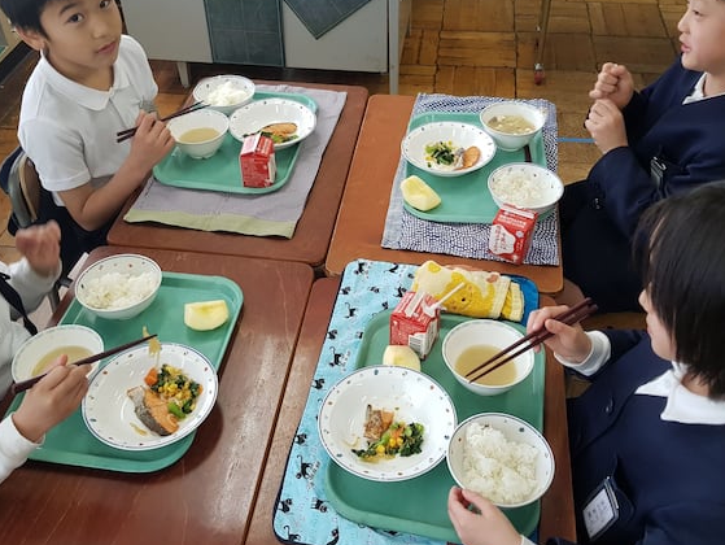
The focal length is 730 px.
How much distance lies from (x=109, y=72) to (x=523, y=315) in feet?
3.65

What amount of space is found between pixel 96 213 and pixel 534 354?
96 cm

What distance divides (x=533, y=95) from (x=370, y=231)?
1.95 metres

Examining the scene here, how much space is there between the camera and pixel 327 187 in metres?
1.53

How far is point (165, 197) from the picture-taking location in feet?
4.92

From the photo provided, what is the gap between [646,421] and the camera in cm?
104

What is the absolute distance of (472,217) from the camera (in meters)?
1.45

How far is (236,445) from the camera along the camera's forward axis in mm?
1062

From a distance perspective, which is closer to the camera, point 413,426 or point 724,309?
point 724,309

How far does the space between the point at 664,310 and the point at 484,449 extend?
1.01 ft

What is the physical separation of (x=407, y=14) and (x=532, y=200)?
2.11 metres

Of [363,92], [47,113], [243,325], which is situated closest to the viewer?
[243,325]

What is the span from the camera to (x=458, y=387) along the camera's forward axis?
1.15 meters

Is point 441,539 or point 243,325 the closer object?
point 441,539

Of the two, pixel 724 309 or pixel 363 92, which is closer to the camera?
pixel 724 309

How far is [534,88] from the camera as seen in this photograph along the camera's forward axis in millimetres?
3157

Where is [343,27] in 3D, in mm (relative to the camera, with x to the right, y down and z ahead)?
(-76, -947, 2811)

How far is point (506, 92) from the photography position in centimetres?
313

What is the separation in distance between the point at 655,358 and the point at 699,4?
0.79 meters

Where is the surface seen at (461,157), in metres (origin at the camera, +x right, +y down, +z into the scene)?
(0.21, -0.25, 1.59)

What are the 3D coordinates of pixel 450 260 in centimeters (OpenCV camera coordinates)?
(16, -2, 137)

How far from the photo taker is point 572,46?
342 centimetres

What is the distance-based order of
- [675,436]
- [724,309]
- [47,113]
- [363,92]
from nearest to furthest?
[724,309]
[675,436]
[47,113]
[363,92]
